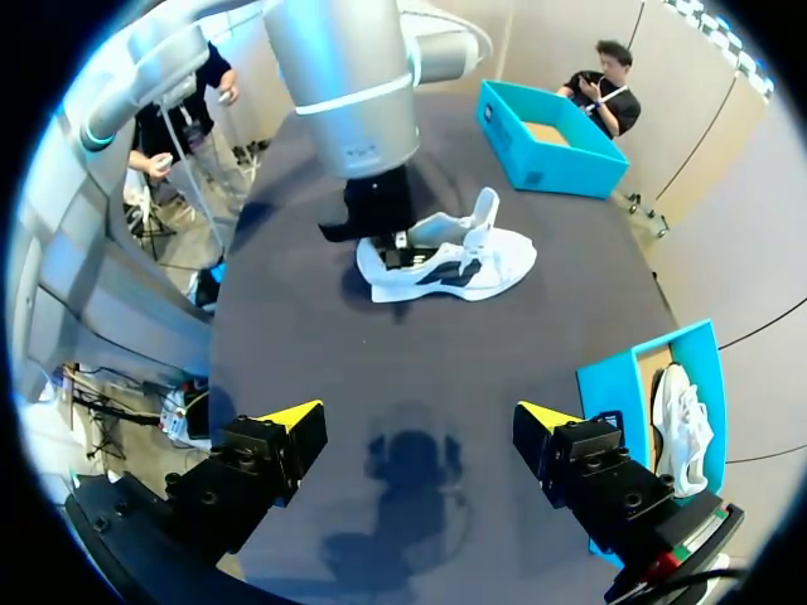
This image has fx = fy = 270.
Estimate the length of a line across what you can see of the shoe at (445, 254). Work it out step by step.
Real size: about 13.6 cm
Endpoints: (430, 217), (463, 298)
Size in pixels = sqrt((463 - 430)^2 + (298 - 217)^2) = 87 px
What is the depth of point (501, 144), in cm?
54.3
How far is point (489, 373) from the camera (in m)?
0.384
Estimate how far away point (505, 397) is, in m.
0.371
